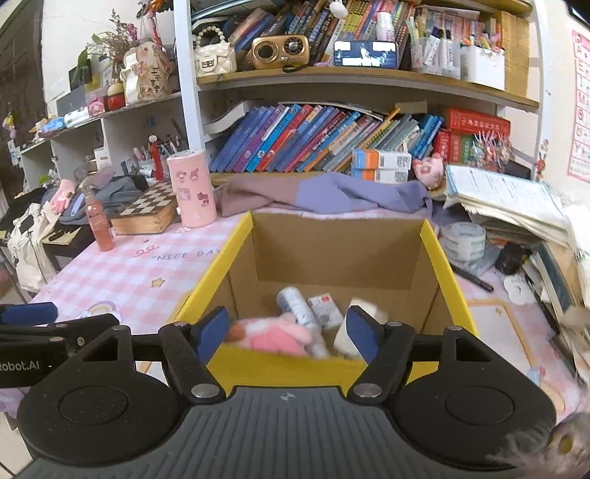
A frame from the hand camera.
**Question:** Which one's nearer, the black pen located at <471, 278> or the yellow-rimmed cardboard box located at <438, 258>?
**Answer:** the yellow-rimmed cardboard box

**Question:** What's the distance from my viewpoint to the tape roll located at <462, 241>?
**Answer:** 40.0 cm

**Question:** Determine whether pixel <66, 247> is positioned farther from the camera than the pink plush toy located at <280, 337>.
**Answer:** yep

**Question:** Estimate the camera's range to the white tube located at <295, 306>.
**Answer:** 32.3 cm

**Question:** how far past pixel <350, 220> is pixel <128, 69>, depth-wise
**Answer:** 18.8 cm

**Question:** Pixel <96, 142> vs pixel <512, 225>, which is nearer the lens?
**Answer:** pixel <512, 225>

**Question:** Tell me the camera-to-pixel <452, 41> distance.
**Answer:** 39.7 cm

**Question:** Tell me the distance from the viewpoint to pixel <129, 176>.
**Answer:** 75.5 cm

